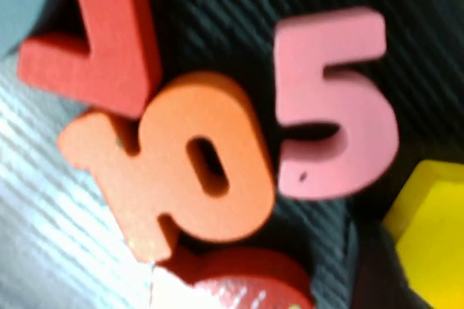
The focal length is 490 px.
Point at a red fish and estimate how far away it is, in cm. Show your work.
Pixel: (238, 279)
Edges: (153, 277), (308, 277)
Apparent span = 308 − 153 = 155 px
Actual span ≈ 3.6 cm
Depth = focal length × actual span ÷ apparent span = 490 × 3.6 ÷ 155 = 11.4 cm
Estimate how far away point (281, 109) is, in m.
0.094
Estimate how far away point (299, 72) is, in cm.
9.1
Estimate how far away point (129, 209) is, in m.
0.104
